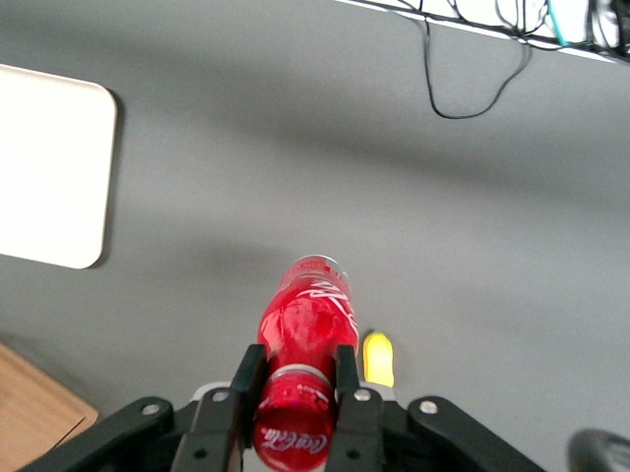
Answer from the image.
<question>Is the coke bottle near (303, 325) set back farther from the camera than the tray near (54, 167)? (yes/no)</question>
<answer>no</answer>
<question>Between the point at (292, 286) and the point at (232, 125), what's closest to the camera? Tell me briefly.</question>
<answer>The point at (292, 286), by the look of it.</answer>
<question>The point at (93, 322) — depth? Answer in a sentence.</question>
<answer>The camera is 581 mm from the point at (93, 322).</answer>
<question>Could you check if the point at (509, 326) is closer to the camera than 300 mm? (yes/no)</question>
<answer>no</answer>
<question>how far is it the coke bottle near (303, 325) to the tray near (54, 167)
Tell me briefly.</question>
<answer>About 560 mm, straight-line.</answer>
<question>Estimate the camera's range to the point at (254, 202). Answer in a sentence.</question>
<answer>I'd say 549 mm.</answer>
